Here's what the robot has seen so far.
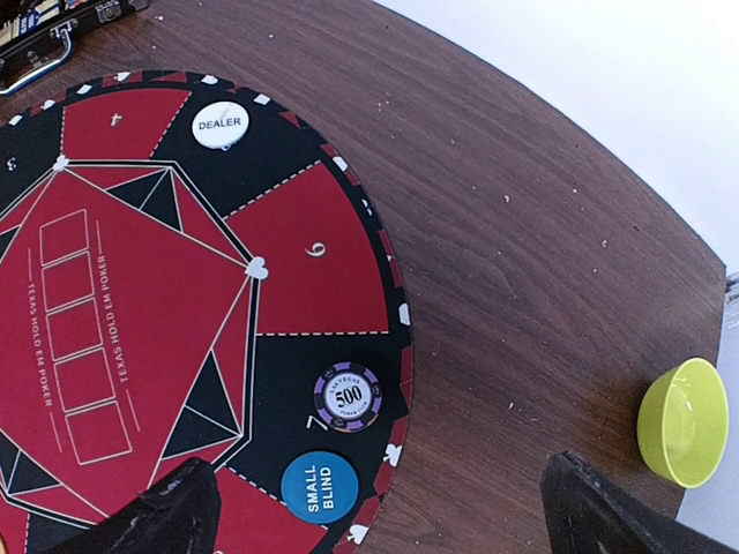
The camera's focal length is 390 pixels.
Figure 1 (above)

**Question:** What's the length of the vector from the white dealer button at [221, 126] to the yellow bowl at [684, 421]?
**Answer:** 0.494 metres or so.

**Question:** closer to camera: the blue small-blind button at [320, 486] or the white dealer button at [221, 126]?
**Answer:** I'd say the blue small-blind button.

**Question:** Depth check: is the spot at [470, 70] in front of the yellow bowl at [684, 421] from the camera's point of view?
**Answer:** no

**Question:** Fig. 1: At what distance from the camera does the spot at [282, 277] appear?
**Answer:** It's about 0.261 metres away.

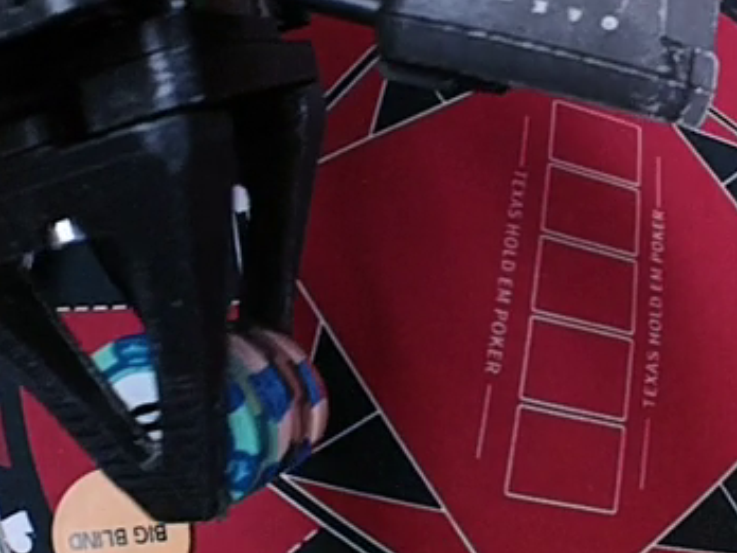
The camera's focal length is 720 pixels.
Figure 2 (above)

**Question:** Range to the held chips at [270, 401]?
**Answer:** Roughly 0.142 metres.

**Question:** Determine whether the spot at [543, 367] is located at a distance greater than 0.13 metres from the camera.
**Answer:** yes

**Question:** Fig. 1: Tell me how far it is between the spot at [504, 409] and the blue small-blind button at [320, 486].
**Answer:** Around 0.140 metres.

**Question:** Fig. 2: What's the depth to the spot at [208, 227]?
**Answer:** Looks like 0.107 metres.

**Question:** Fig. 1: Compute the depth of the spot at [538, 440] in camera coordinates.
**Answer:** 0.261 metres from the camera.

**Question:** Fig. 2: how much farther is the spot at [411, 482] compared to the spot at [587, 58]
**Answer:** 0.152 metres, approximately.

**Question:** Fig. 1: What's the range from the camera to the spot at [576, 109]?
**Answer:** It's about 0.374 metres away.

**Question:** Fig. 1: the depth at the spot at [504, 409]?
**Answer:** Roughly 0.264 metres from the viewpoint.

